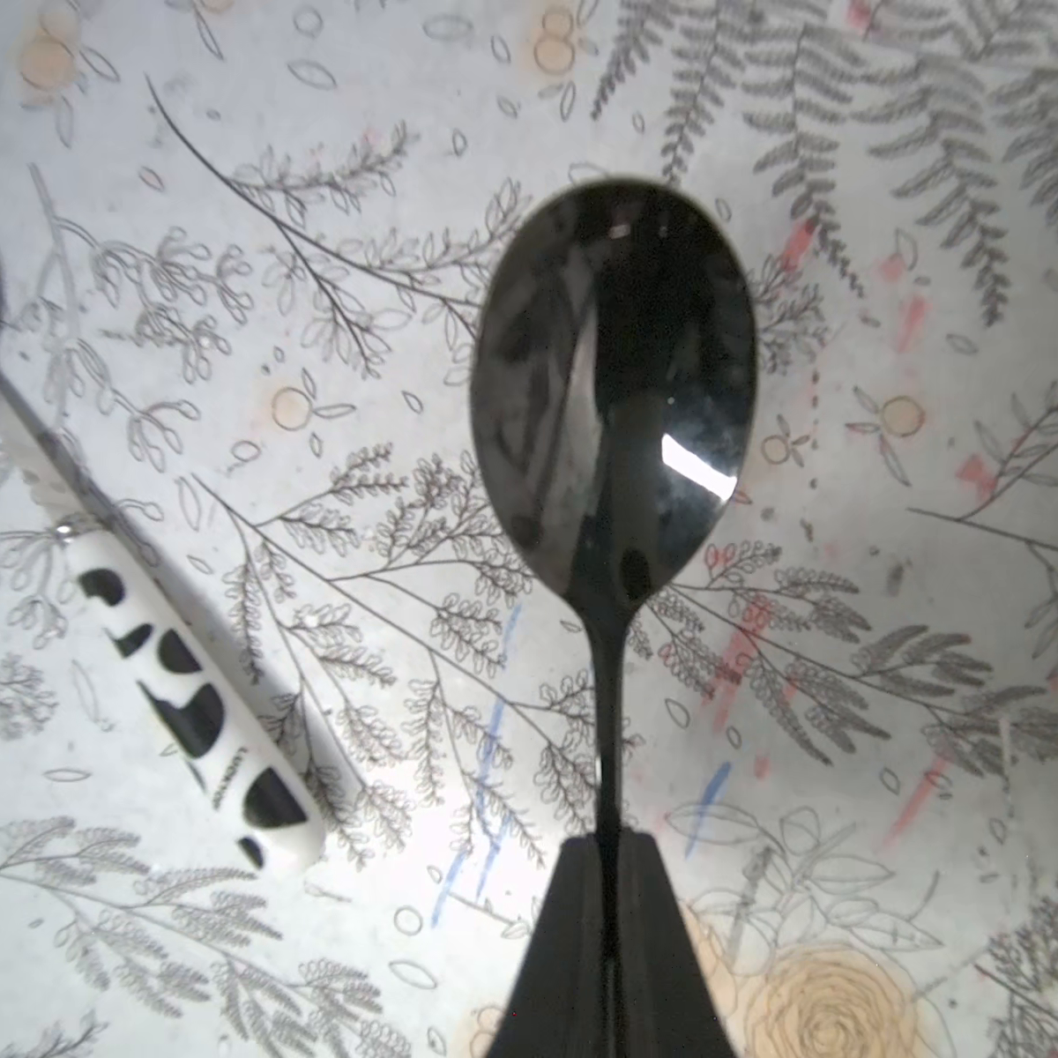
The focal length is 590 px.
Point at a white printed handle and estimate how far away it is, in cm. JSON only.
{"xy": [248, 780], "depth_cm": 12.0}
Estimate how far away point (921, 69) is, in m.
0.13
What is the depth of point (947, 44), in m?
0.12
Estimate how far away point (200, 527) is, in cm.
13.4
